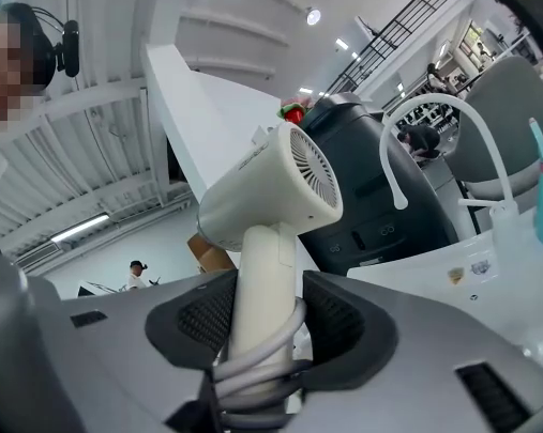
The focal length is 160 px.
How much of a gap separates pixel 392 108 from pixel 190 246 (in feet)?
21.484

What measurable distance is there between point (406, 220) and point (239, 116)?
2362 millimetres

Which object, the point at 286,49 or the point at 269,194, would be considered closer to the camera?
the point at 269,194

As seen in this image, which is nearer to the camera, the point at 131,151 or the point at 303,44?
the point at 131,151

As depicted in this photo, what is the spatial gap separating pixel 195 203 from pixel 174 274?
1887mm

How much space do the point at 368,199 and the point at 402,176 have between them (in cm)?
13.0

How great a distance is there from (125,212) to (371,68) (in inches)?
314.28

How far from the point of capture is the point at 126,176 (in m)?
2.204

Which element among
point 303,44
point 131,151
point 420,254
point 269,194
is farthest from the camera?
point 303,44

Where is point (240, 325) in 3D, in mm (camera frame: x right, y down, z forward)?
(-17, 61, 83)

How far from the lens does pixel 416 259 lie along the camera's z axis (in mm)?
337

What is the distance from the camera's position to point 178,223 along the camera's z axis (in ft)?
12.827

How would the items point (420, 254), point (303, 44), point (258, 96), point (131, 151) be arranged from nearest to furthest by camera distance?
point (420, 254) < point (131, 151) < point (258, 96) < point (303, 44)

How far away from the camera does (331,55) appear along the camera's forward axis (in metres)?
3.624

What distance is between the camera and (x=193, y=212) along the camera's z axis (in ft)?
13.678

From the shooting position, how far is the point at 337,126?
1.533 ft

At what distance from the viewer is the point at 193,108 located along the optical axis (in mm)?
663

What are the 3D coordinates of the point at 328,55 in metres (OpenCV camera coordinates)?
(1.927, -5.331, 3.635)

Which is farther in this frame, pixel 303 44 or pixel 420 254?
pixel 303 44

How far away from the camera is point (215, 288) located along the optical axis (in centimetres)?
8.0

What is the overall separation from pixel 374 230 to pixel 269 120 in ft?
7.930

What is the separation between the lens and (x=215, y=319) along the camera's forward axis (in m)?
0.078

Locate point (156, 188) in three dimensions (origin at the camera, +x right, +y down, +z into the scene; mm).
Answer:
(-2221, -477, 2730)
